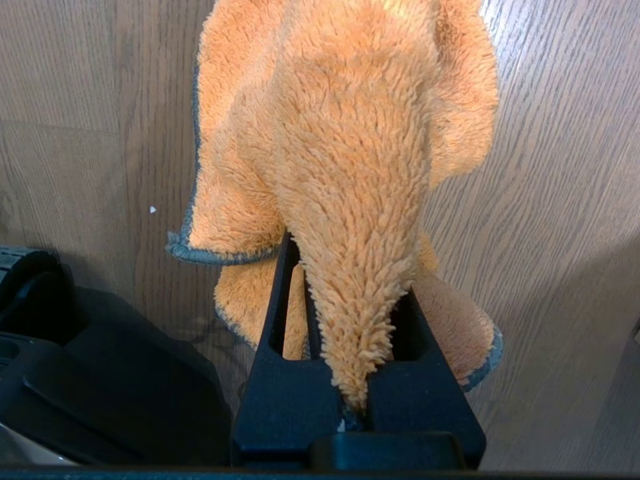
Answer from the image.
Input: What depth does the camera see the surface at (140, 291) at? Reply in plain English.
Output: Roughly 20.5 inches.
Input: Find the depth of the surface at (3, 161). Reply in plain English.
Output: The depth is 17.8 inches.
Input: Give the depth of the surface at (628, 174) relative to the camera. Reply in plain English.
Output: I'd say 17.9 inches.
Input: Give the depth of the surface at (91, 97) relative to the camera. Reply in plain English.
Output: Close to 16.6 inches.
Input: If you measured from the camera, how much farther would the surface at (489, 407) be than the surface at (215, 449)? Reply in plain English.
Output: Roughly 5.1 inches farther from the camera.
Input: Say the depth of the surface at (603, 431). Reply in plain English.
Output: Depth: 24.2 inches.
